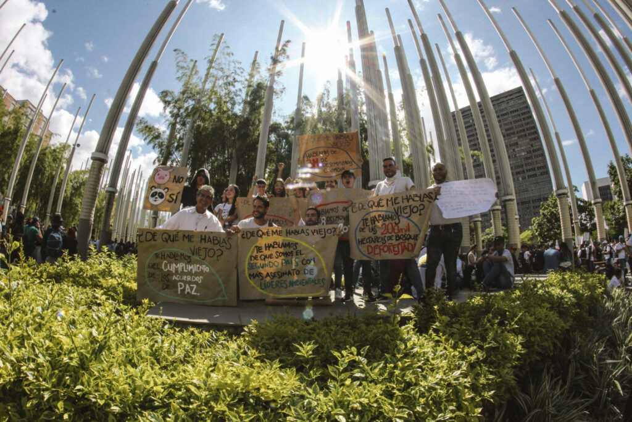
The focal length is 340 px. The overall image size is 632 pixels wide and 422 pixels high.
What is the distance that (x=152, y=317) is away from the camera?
340cm

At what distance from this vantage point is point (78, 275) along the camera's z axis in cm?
515

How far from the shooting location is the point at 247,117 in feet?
74.1

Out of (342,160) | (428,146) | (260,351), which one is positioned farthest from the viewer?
(428,146)

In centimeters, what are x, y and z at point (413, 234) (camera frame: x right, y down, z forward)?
(144, 35, 507)

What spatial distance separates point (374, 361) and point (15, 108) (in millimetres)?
38633

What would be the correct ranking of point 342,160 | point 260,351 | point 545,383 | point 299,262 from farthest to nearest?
point 342,160 → point 299,262 → point 545,383 → point 260,351

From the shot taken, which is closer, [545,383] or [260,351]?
[260,351]

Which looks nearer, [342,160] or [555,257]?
[342,160]

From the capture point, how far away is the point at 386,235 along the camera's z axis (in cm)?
525

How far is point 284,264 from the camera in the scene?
4.92 metres

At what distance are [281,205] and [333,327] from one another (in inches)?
172

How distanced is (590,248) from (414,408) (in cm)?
2551

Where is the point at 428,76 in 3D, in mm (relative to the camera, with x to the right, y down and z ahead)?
(6333, -7571, 19359)

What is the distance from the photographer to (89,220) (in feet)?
35.5

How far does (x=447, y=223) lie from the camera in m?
5.18

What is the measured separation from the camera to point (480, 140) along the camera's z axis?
22.0 m

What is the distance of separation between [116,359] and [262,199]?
3710 millimetres

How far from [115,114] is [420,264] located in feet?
34.3

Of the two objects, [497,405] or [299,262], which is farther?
[299,262]

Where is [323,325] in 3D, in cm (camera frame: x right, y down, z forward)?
(6, 102, 305)

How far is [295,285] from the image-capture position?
4875 mm

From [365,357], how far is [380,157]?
9967 millimetres
